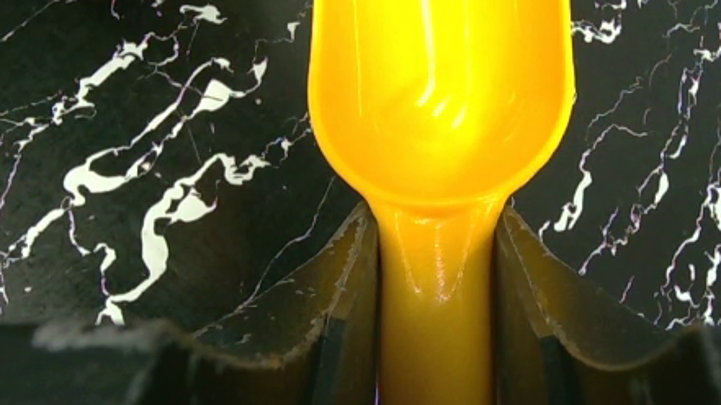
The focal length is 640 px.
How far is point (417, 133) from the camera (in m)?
0.154
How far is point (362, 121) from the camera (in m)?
0.149
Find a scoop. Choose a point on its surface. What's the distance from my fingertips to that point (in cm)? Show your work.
Where the fingertips would meet: pixel (437, 219), depth: about 14.9 cm
Scoop: pixel (440, 80), depth: about 15.9 cm
Ahead = object depth - fingertip depth = 15.9 - 14.9 = 1.0 cm
Right of the fingertips: about 0.1 cm
Down from the fingertips: about -3.3 cm
Distance = sqrt(ahead^2 + right^2 + down^2) = sqrt(1.0^2 + 0.1^2 + (-3.3)^2) = 3.4 cm
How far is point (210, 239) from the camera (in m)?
0.325
